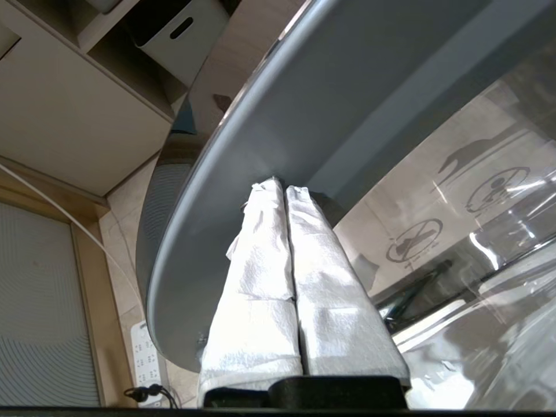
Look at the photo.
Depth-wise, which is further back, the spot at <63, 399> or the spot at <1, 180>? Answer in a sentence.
Comparing the spot at <63, 399> with the spot at <1, 180>, the object at greater depth is the spot at <1, 180>.
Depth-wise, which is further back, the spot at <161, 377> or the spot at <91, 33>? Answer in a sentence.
Comparing the spot at <161, 377> with the spot at <91, 33>, the object at greater depth is the spot at <161, 377>.
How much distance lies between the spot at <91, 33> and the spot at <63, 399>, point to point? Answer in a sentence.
Taking depth into account, the spot at <91, 33> and the spot at <63, 399> are 0.943 m apart.
